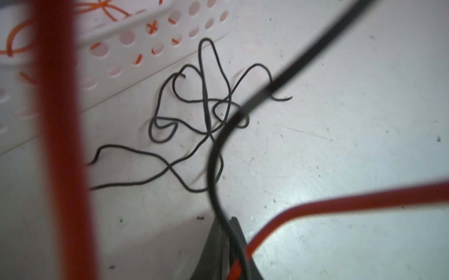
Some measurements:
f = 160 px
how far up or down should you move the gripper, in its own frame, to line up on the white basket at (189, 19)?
105 mm up

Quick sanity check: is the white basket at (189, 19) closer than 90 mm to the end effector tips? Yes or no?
No

